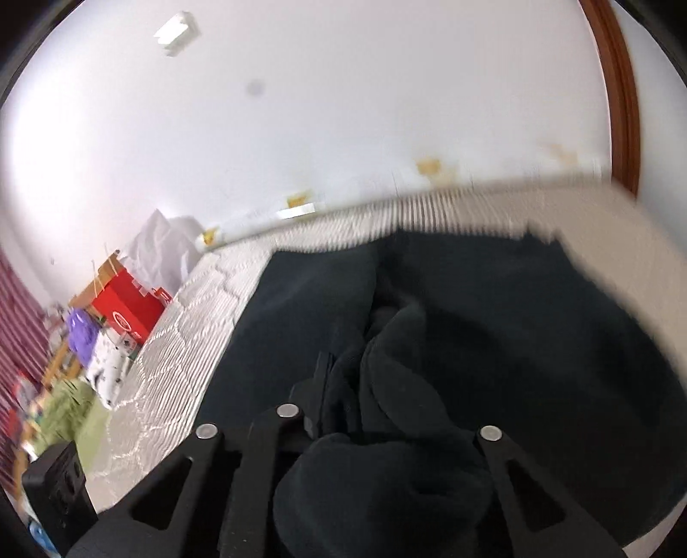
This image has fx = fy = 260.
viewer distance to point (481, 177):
35 centimeters
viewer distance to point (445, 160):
37 centimeters
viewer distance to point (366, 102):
34 centimeters
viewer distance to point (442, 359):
18 centimeters
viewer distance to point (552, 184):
31 centimeters
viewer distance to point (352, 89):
33 centimeters
